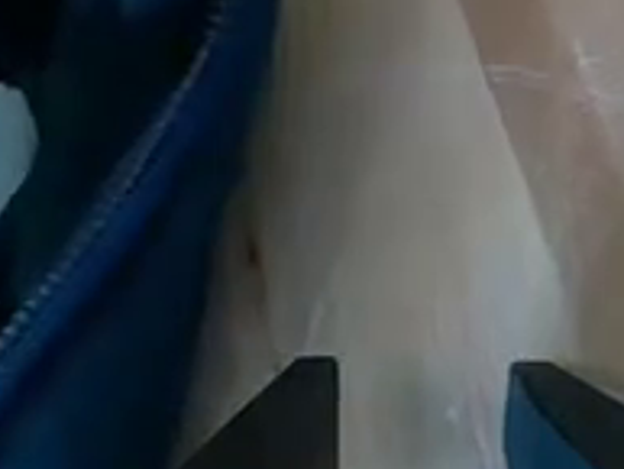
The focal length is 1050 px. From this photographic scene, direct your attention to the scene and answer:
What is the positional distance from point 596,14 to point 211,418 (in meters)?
0.07

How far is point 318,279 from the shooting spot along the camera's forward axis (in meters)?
0.13

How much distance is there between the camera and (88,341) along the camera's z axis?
0.12 metres

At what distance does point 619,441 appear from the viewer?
8.3cm

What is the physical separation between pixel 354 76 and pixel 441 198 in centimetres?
2.0

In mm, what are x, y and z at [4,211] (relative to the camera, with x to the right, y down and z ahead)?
(-37, -3, 126)

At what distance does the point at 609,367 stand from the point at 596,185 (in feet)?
0.06

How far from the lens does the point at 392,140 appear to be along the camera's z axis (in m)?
0.13

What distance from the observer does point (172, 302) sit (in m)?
0.13

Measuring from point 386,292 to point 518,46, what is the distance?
3.2 cm

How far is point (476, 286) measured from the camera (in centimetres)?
11.8

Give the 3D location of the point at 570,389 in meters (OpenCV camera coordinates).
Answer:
(0.023, 0.014, 0.094)

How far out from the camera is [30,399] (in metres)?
0.12

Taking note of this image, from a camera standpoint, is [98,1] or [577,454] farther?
[98,1]

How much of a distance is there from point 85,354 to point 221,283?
0.084 ft

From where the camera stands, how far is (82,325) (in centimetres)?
11.7

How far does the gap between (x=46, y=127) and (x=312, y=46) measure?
0.113 ft

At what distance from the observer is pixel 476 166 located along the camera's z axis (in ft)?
0.39

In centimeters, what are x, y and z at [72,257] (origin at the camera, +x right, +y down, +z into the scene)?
(-2.6, 0.2, 11.5)
